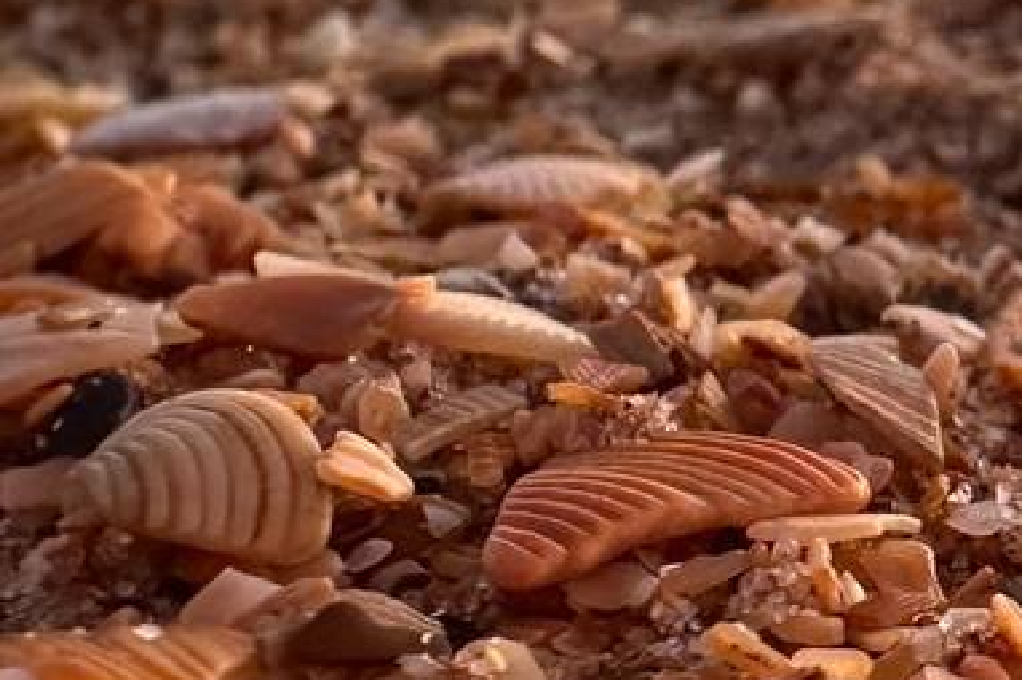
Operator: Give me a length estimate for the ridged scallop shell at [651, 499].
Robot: Around 1.6 cm.
